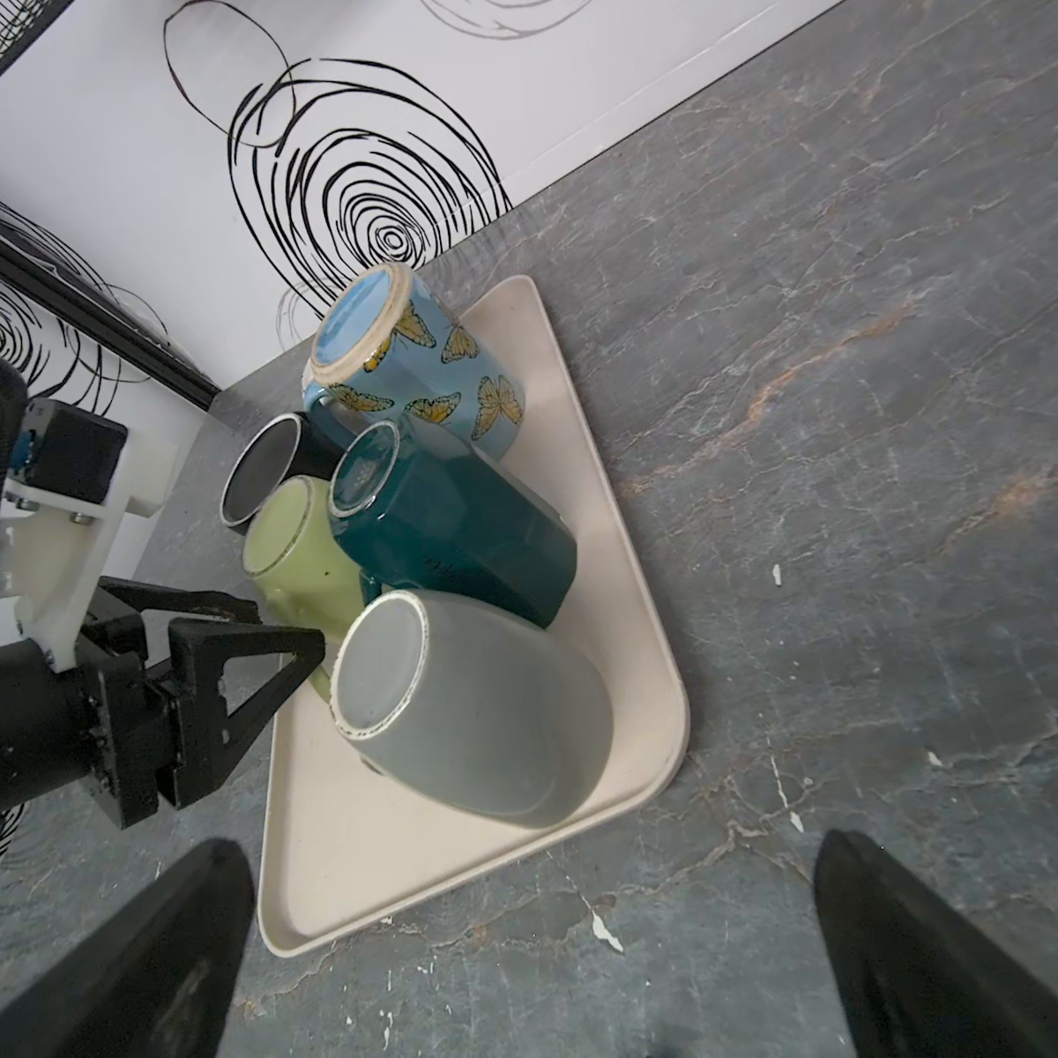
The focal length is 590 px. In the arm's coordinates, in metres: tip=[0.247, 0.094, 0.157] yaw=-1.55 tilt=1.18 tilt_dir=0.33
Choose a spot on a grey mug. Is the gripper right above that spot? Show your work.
Grey mug: pixel (481, 716)
Where the gripper would land: (796, 916)
Gap right in the picture ~ -0.073 m
Gap up in the picture ~ 0.057 m
Picture right, in the arm's axes = (cos(yaw), sin(yaw)) = (cos(-1.55), sin(-1.55)) = (0.021, -1.000)
Picture up, in the arm's axes = (-sin(yaw), cos(yaw)) = (1.000, 0.021)
Move = gap right * picture right + gap up * picture up = -0.073 * (0.021, -1.000) + 0.057 * (1.000, 0.021) = (0.055, 0.074) m
Target = tip + move = (0.247, 0.094) + (0.055, 0.074) = (0.302, 0.168) m
Distance to move = sqrt(0.055**2 + 0.074**2) = 0.092 m
Lined up (within 0.02 m)? 0.092 >= 0.02, so no
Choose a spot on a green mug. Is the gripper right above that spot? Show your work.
Green mug: pixel (290, 549)
Where the gripper would land: (796, 916)
Gap right in the picture ~ -0.178 m
Gap up in the picture ~ 0.149 m
Picture right, in the arm's axes = (cos(yaw), sin(yaw)) = (cos(-1.55), sin(-1.55)) = (0.021, -1.000)
Picture up, in the arm's axes = (-sin(yaw), cos(yaw)) = (1.000, 0.021)
Move = gap right * picture right + gap up * picture up = -0.178 * (0.021, -1.000) + 0.149 * (1.000, 0.021) = (0.145, 0.181) m
Target = tip + move = (0.247, 0.094) + (0.145, 0.181) = (0.392, 0.275) m
Distance to move = sqrt(0.145**2 + 0.181**2) = 0.232 m
Lined up (within 0.02 m)? 0.232 >= 0.02, so no
